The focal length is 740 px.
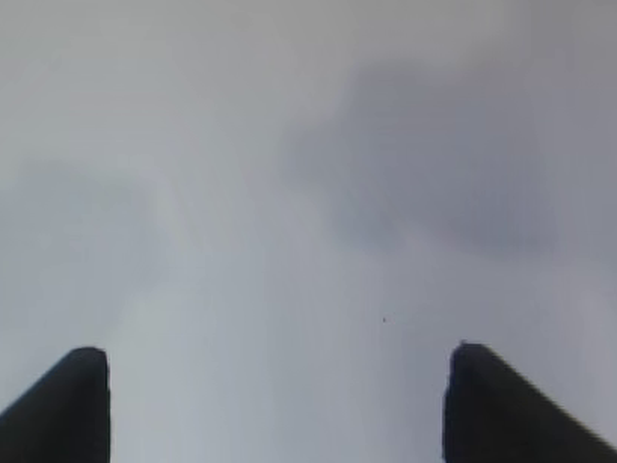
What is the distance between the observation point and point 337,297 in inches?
10.52

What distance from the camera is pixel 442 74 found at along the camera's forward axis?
0.276m

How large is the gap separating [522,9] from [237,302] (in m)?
0.151

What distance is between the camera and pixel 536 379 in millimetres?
269

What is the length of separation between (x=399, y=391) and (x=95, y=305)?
0.366 feet

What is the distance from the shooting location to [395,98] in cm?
27.5

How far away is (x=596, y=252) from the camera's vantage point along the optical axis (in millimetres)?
274

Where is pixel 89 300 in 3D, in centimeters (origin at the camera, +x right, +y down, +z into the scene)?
(-7.8, 2.5, 26.2)

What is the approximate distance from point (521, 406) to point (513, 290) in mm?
178

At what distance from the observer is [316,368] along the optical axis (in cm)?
26.5

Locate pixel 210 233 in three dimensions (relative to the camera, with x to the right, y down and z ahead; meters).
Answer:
(-0.035, 0.001, 0.267)

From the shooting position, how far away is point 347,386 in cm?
26.5

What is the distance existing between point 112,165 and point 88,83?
3.2 centimetres

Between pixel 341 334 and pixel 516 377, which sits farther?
pixel 341 334

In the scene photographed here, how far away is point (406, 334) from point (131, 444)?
10.3 cm

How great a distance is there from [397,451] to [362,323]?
0.148 ft

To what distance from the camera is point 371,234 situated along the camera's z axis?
0.270 meters

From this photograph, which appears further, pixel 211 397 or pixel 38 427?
pixel 211 397

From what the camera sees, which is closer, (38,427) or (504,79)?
(38,427)

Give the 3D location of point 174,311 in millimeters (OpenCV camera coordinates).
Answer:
(-48, 29, 264)

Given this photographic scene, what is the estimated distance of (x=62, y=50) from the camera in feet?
0.884
